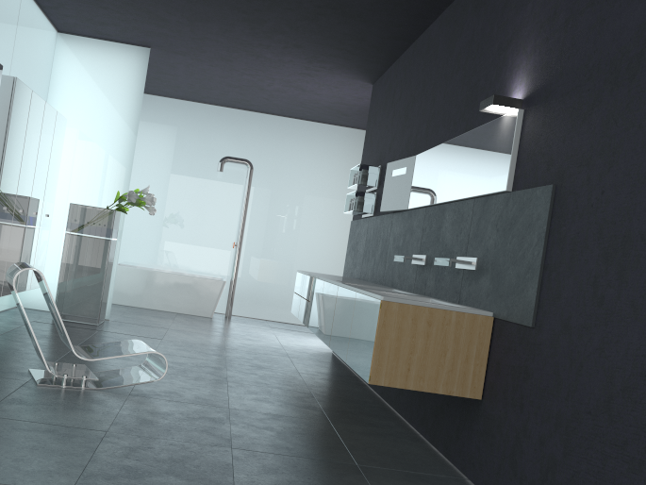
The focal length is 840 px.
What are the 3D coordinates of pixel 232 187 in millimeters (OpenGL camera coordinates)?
(-1669, 1015, -15353)

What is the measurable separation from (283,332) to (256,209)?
283 cm

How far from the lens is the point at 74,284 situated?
10.5 metres

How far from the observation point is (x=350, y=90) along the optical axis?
1235 cm

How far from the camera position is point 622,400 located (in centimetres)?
361

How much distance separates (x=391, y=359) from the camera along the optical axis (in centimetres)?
525

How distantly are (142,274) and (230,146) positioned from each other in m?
2.99

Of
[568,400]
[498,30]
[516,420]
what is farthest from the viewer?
[498,30]

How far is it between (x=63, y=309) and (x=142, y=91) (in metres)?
3.17

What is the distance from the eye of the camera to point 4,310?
10532 millimetres

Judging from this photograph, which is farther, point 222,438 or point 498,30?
point 498,30

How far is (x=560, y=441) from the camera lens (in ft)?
13.6

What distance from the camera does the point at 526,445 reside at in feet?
14.9

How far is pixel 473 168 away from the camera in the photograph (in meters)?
6.18

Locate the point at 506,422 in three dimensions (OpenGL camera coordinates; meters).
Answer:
(1.06, -1.04, -4.87)

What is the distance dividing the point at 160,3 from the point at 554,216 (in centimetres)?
603

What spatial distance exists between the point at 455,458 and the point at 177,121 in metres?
10.8

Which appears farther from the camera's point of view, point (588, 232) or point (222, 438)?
point (222, 438)

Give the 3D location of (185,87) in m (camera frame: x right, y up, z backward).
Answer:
(-2.32, 2.61, -14.03)

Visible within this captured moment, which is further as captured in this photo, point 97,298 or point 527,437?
point 97,298

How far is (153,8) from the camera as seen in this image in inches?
373

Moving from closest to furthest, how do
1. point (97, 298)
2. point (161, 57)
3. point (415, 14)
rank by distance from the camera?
point (415, 14), point (97, 298), point (161, 57)

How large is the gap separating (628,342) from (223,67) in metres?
9.31
